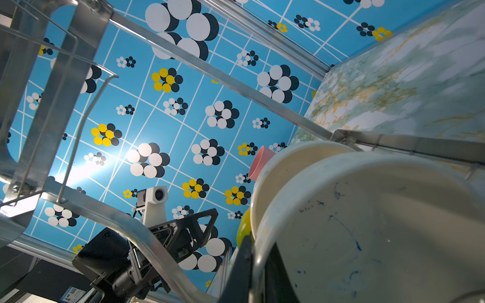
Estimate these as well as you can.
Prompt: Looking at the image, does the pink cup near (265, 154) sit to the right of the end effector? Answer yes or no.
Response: Yes.

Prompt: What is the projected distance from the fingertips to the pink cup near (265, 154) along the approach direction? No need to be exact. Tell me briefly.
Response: 26 cm from the fingertips.

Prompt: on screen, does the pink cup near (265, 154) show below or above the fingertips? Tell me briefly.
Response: In the camera image, the pink cup near (265, 154) is above the fingertips.

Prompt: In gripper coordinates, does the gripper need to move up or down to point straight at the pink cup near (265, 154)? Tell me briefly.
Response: The gripper should go down.

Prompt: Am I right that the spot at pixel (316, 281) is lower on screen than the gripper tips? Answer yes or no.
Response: Yes.

